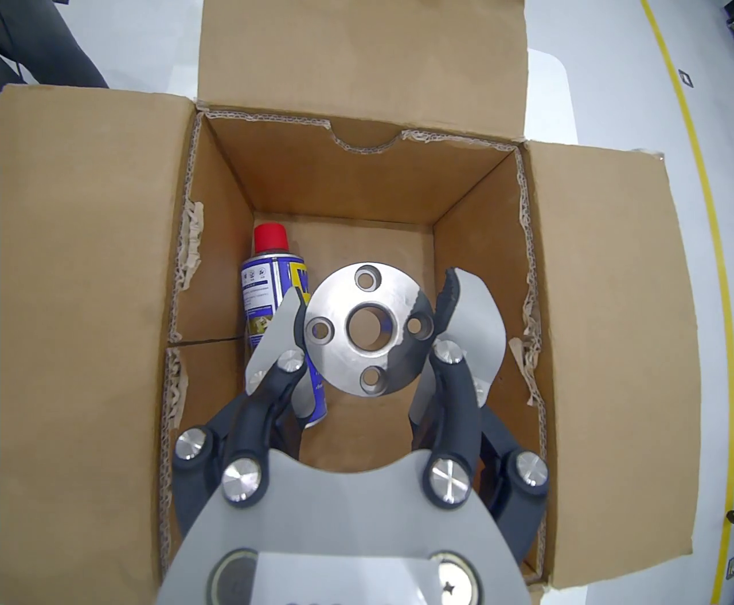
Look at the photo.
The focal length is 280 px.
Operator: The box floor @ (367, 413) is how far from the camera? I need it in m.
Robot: 0.303 metres
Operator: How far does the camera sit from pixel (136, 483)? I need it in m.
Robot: 0.132 metres
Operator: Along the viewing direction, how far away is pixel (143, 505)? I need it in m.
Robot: 0.131 metres
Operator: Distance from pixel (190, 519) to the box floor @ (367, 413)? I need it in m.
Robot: 0.260 metres
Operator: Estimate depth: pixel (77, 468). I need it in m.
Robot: 0.126 metres
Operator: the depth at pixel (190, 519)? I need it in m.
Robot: 0.061 metres
